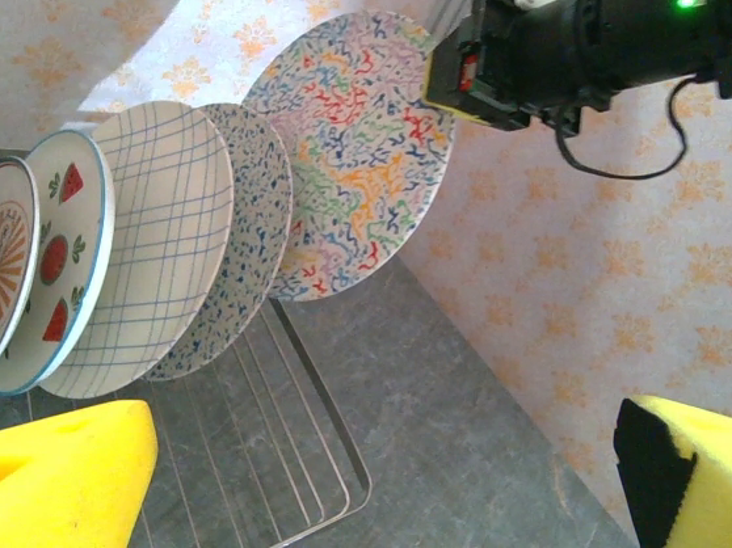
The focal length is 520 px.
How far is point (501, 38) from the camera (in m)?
0.287
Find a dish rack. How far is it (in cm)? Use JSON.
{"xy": [261, 466], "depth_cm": 47.0}
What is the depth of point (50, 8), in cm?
47.1
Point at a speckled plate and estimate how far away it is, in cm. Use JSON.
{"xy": [256, 247], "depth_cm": 41.1}
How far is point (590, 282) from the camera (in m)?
0.666
